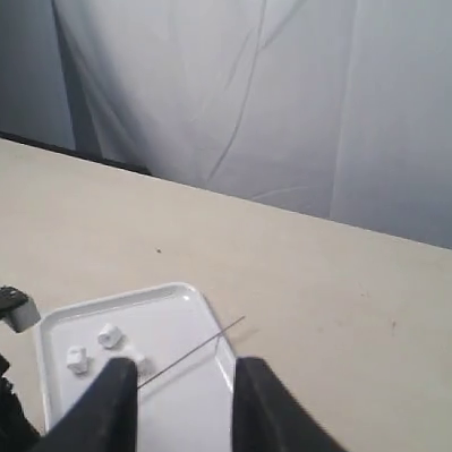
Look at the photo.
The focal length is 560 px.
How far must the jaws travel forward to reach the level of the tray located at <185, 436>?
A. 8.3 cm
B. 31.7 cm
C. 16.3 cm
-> B
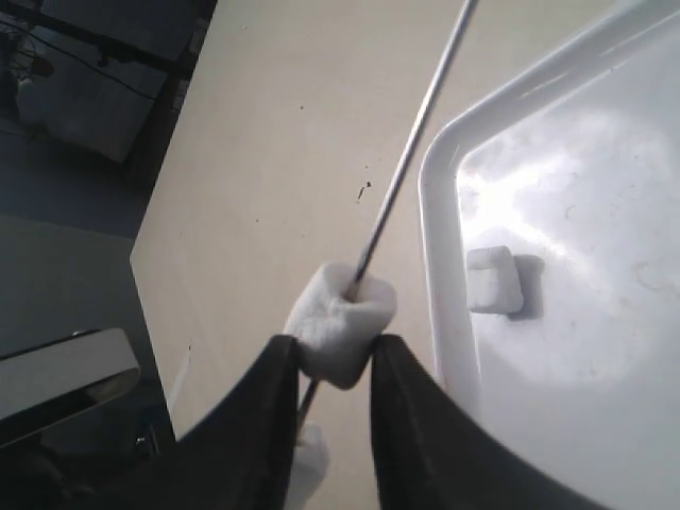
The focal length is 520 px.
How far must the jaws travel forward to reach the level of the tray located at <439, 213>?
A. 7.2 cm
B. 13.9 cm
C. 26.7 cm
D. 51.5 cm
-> B
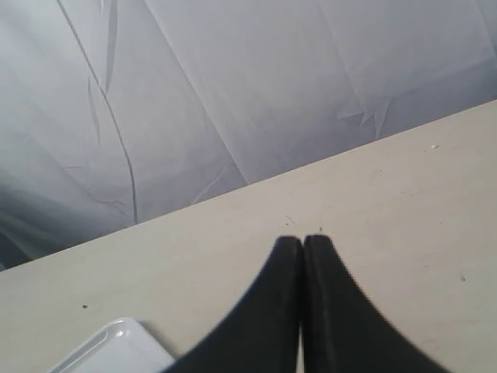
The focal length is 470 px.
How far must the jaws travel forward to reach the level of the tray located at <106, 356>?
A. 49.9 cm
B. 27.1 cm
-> B
